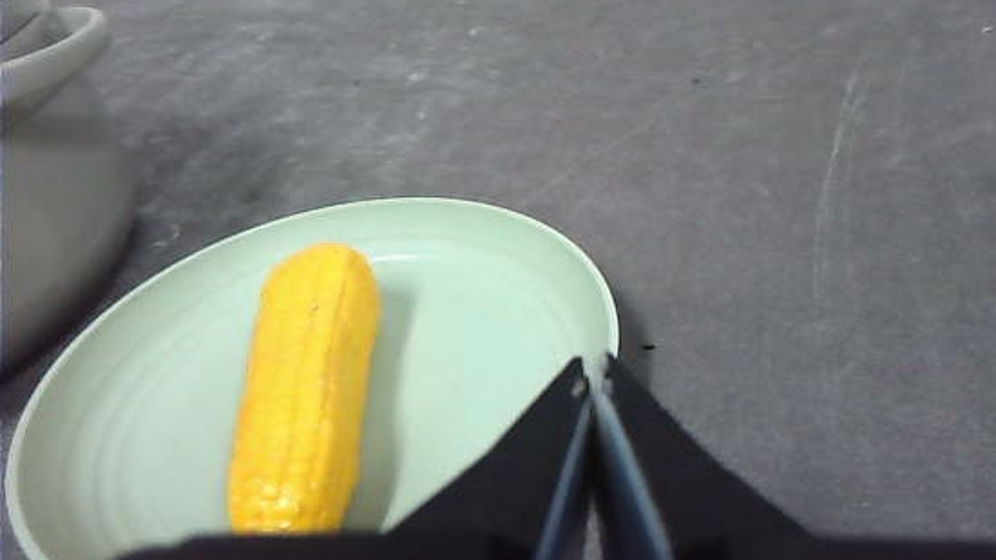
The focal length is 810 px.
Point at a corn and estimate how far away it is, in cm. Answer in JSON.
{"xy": [299, 419], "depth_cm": 24.4}
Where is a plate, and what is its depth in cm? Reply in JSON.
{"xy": [493, 301], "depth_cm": 33.2}
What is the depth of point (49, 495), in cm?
25.4
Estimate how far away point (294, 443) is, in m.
0.238
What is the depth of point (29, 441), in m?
0.264
